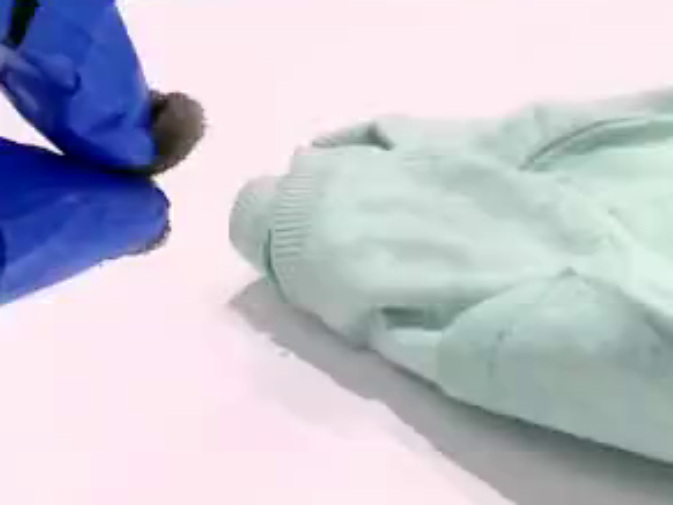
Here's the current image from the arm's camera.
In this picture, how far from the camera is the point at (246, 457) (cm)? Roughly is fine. 17 cm.
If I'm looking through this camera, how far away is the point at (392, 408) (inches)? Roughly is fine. 7 in.
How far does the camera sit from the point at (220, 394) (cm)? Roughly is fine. 19 cm.
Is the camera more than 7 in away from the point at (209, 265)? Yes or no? Yes.
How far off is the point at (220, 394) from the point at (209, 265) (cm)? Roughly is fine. 6 cm.
